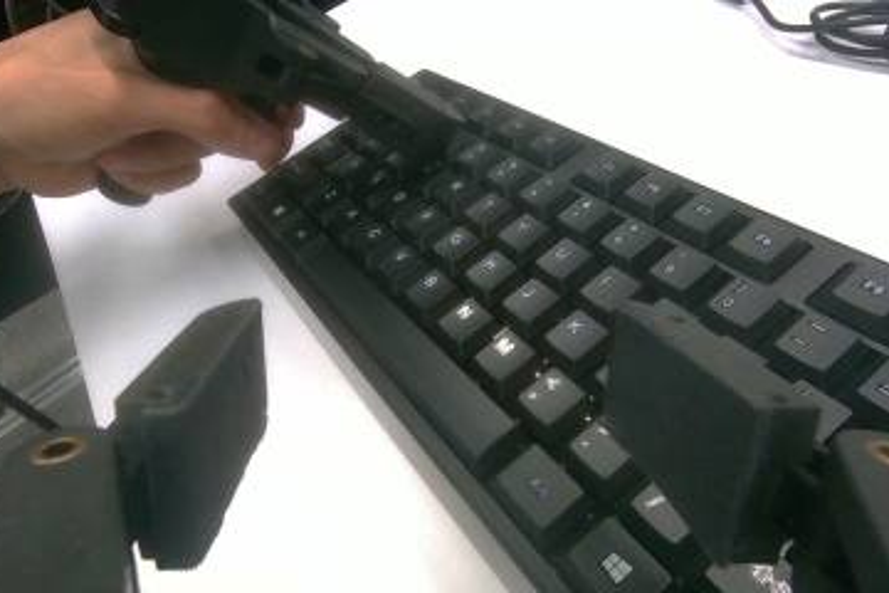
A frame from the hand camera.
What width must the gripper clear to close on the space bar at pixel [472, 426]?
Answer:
1.7 centimetres.
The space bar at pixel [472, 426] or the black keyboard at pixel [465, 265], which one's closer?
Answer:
The space bar.
